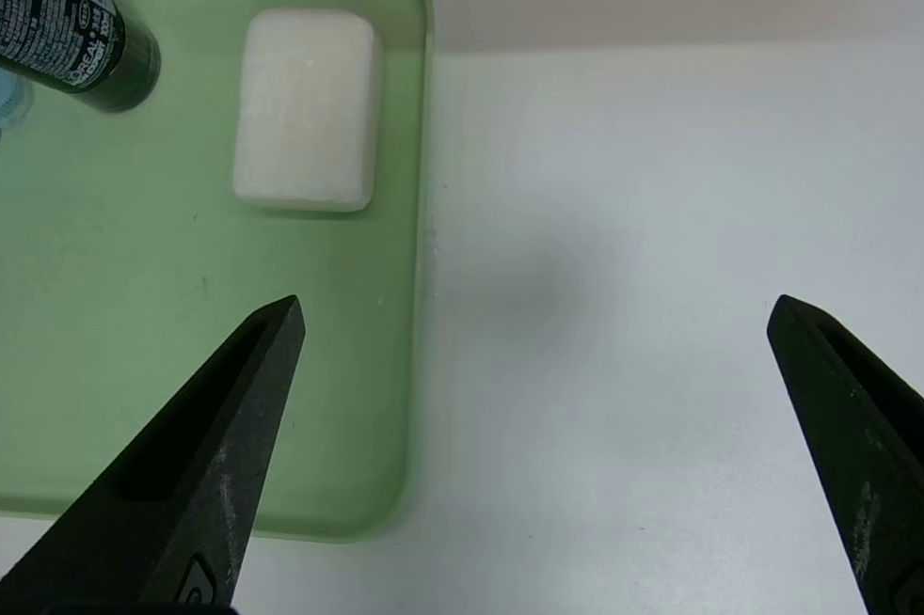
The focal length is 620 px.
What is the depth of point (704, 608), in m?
0.262
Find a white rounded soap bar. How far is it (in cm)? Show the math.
Position in the image: (310, 62)
Edges: (240, 103), (377, 114)
Span in pixels = √((377 − 240)² + (114 − 103)²) = 137 px
True span ≈ 5.9 cm
Distance = focal length × true span ÷ span in pixels = 620 × 5.9 ÷ 137 = 26.7 cm
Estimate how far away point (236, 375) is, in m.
0.101
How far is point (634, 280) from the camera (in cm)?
27.5
